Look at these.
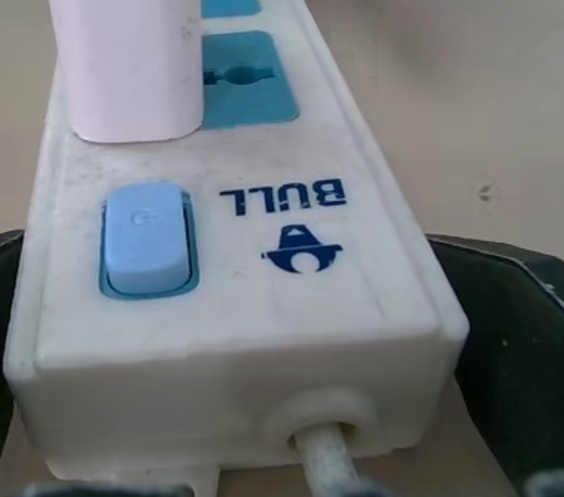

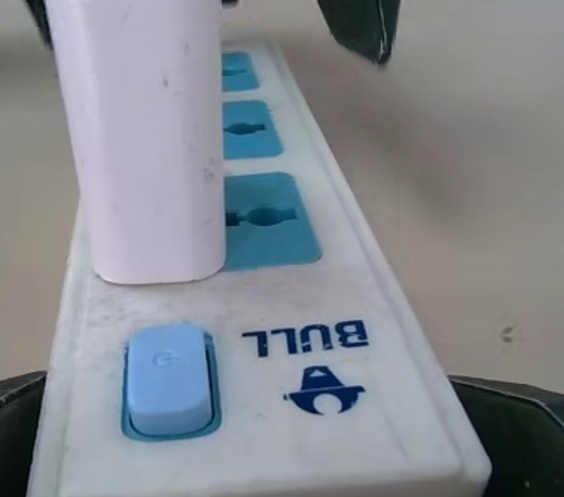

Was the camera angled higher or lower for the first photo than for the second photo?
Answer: lower
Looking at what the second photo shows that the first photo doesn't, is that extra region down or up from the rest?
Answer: up
